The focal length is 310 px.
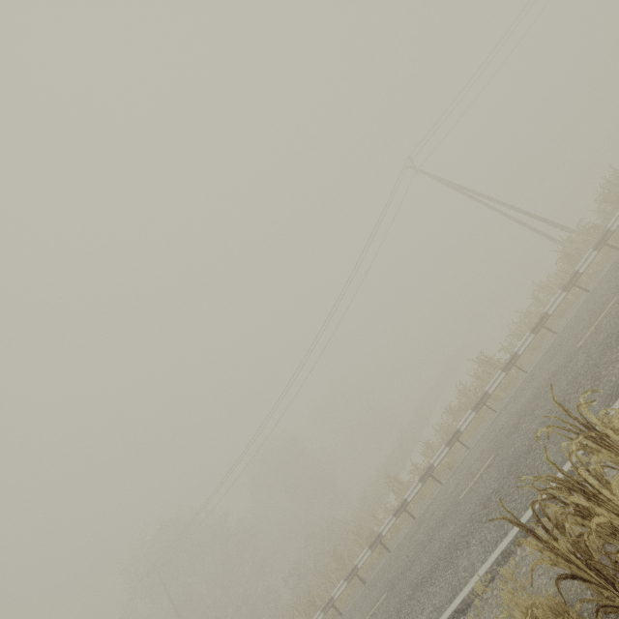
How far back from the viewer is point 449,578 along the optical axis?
287 inches

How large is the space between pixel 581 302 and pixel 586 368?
599 centimetres

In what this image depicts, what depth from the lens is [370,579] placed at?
44.6ft

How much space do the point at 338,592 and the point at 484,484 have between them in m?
10.8

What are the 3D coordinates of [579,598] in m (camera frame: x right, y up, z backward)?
(3.69, -3.94, -4.22)

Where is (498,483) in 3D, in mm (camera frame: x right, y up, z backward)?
(4945, -4540, -8094)

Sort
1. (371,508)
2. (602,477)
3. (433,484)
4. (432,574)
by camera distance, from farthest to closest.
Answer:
(371,508), (433,484), (432,574), (602,477)

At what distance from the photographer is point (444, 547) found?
8500 mm

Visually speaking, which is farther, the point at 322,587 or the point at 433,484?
the point at 322,587

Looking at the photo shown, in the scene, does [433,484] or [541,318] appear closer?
[541,318]

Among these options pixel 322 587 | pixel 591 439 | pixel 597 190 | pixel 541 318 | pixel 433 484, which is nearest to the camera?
pixel 591 439

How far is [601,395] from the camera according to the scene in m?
6.55

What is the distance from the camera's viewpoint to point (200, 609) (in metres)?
33.5

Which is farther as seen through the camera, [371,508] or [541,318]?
[371,508]

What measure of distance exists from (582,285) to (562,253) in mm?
1635

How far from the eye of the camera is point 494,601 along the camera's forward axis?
555 cm

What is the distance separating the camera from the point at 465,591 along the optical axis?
6457 mm

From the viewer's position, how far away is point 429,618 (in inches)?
275

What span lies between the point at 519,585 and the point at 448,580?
265cm
